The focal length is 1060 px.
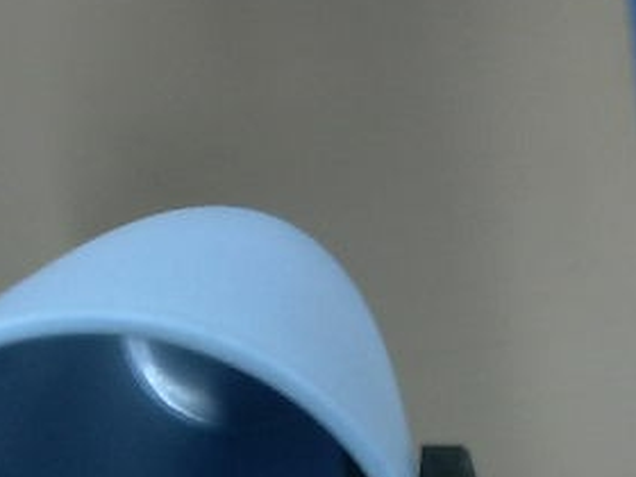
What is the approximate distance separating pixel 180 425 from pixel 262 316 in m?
0.105

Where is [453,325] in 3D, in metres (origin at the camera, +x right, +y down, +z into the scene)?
(0.042, 0.027, 0.331)

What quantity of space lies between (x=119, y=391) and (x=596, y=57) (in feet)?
0.647

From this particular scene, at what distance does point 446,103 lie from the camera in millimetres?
332

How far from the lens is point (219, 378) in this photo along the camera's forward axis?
0.836ft

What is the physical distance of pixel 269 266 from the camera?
200 mm

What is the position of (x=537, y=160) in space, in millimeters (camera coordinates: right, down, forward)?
(70, -25, 341)

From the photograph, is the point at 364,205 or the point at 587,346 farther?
the point at 587,346

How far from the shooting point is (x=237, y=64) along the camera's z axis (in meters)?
0.313

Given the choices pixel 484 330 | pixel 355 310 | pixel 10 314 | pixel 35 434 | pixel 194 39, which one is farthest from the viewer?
pixel 484 330

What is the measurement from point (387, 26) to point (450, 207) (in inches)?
2.33

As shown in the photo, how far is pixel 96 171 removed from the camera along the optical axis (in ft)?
0.986

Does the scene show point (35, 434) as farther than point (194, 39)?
No

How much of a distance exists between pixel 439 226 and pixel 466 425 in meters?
0.063

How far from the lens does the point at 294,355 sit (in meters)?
0.140

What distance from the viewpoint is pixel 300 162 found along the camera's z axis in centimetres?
31.8

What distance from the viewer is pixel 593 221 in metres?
0.346

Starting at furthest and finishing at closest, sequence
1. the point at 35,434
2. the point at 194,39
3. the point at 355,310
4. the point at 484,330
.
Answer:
the point at 484,330 > the point at 194,39 > the point at 355,310 > the point at 35,434

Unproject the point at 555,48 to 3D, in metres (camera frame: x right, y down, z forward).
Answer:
(0.077, -0.061, 0.343)

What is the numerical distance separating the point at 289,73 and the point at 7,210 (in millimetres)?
90

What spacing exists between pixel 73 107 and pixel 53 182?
0.072 feet

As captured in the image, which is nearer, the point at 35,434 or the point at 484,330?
the point at 35,434

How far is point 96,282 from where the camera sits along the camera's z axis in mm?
154
